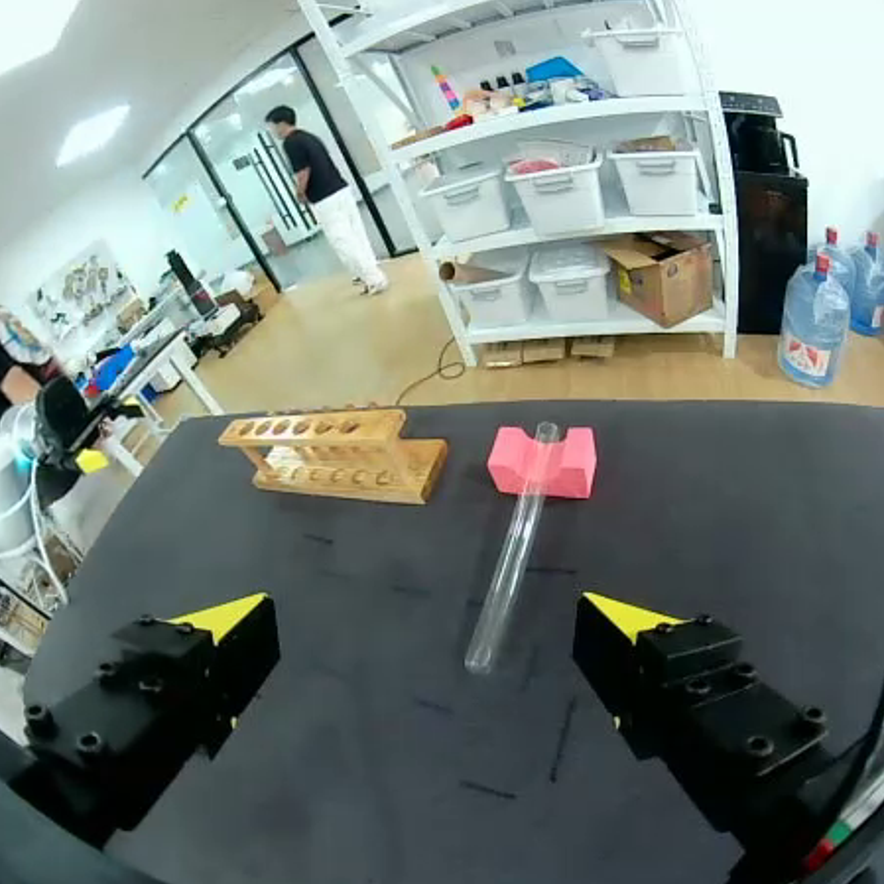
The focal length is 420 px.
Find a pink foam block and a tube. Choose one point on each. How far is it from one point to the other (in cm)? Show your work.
Pink foam block: at (569, 469), depth ≈ 29.7 cm
Tube: at (499, 601), depth ≈ 27.0 cm
Difference across the image ≈ 10.5 cm
Depth difference = 29.7 − 27.0 = 2.7 cm
Straight-line distance = √(difference across the image² + depth difference²) = √(10.5² + 2.7²) = 10.8 cm
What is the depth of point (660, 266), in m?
1.14
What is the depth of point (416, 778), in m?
0.21
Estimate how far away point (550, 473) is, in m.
0.32
